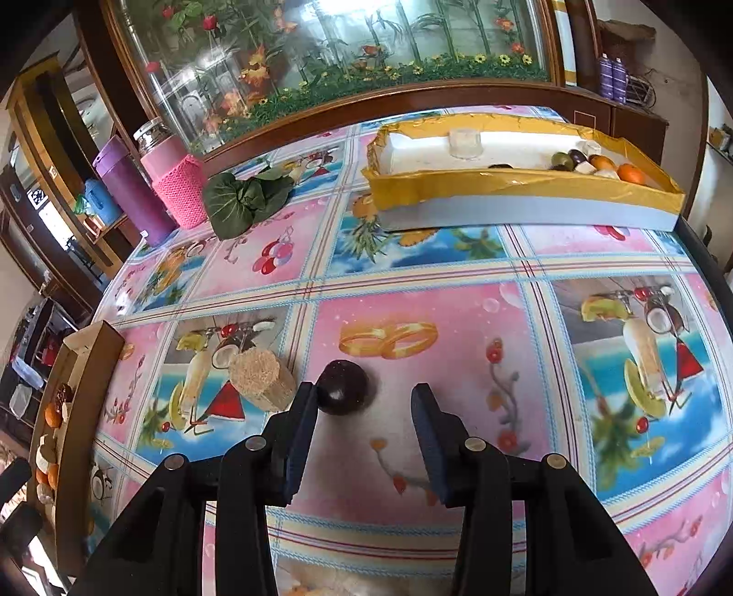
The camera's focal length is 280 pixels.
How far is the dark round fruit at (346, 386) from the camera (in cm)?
13.0
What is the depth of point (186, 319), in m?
0.219
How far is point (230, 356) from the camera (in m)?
0.176
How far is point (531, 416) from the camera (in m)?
0.105
